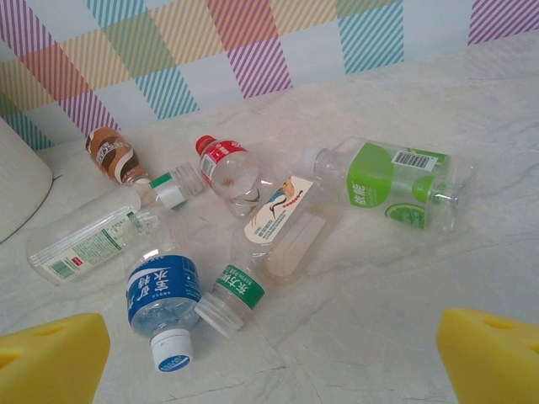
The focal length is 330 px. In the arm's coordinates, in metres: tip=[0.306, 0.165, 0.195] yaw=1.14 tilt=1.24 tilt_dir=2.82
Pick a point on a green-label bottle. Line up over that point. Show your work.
Green-label bottle: at (396, 181)
Where the gripper would land: below the image
Error right in the image ≈ 0.074 m
Error up in the image ≈ 0.167 m
Image right, in the arm's axes = (cos(yaw), sin(yaw)) = (cos(1.14), sin(1.14)) = (0.418, 0.909)
Image up, in the arm's axes = (-sin(yaw), cos(yaw)) = (-0.909, 0.418)
Move = error right × image right + error up × image up = 0.074 × (0.418, 0.909) + 0.167 × (-0.909, 0.418) = (-0.121, 0.137) m
New position = tip + move = (0.306, 0.165) + (-0.121, 0.137) = (0.185, 0.302) m
Length of the move = √((-0.121)² + 0.137²) = 0.183 m
Lined up before the move (within 0.02 m)? 0.183 ≥ 0.02, so no
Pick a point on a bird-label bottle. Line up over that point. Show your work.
Bird-label bottle: at (282, 223)
Where the gripper would land: below the image
Error right in the image ≈ -0.025 m
Error up in the image ≈ 0.144 m
Image right, in the arm's axes = (cos(yaw), sin(yaw)) = (cos(1.14), sin(1.14)) = (0.418, 0.909)
Image up, in the arm's axes = (-sin(yaw), cos(yaw)) = (-0.909, 0.418)
Move = error right × image right + error up × image up = -0.025 × (0.418, 0.909) + 0.144 × (-0.909, 0.418) = (-0.141, 0.037) m
New position = tip + move = (0.306, 0.165) + (-0.141, 0.037) = (0.165, 0.202) m
Length of the move = √((-0.141)² + 0.037²) = 0.146 m
Lined up before the move (within 0.02 m)? 0.146 ≥ 0.02, so no
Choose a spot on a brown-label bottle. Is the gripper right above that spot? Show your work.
Brown-label bottle: at (114, 156)
Where the gripper would land: below the image
Error right in the image ≈ -0.265 m
Error up in the image ≈ 0.330 m
Image right, in the arm's axes = (cos(yaw), sin(yaw)) = (cos(1.14), sin(1.14)) = (0.418, 0.909)
Image up, in the arm's axes = (-sin(yaw), cos(yaw)) = (-0.909, 0.418)
Move = error right × image right + error up × image up = -0.265 × (0.418, 0.909) + 0.330 × (-0.909, 0.418) = (-0.411, -0.103) m
New position = tip + move = (0.306, 0.165) + (-0.411, -0.103) = (-0.105, 0.062) m
Length of the move = √((-0.411)² + (-0.103)²) = 0.424 m
Lined up (within 0.02 m)? 0.424 ≥ 0.02, so no
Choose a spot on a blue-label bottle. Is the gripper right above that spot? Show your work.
Blue-label bottle: at (160, 290)
Where the gripper would land: below the image
Error right in the image ≈ -0.131 m
Error up in the image ≈ 0.097 m
Image right, in the arm's axes = (cos(yaw), sin(yaw)) = (cos(1.14), sin(1.14)) = (0.418, 0.909)
Image up, in the arm's axes = (-sin(yaw), cos(yaw)) = (-0.909, 0.418)
Move = error right × image right + error up × image up = -0.131 × (0.418, 0.909) + 0.097 × (-0.909, 0.418) = (-0.143, -0.079) m
New position = tip + move = (0.306, 0.165) + (-0.143, -0.079) = (0.163, 0.086) m
Length of the move = √((-0.143)² + (-0.079)²) = 0.163 m
Lined up (within 0.02 m)? 0.163 ≥ 0.02, so no
